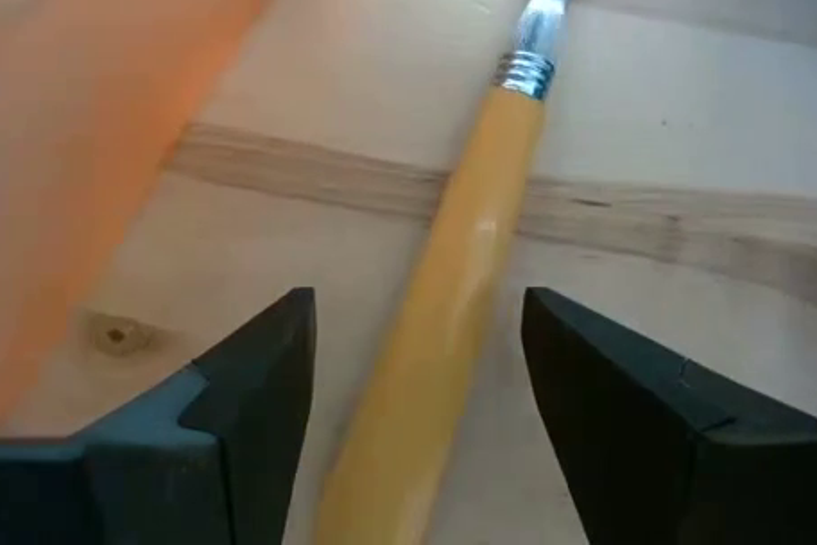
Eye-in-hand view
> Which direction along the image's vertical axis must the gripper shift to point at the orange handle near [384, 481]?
Down
